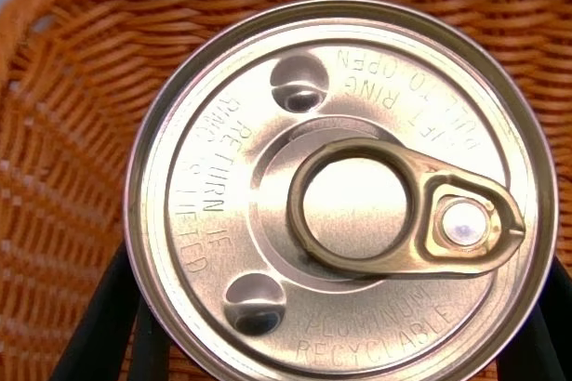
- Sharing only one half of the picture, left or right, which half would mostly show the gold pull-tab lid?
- Right
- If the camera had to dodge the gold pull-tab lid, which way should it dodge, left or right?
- Left
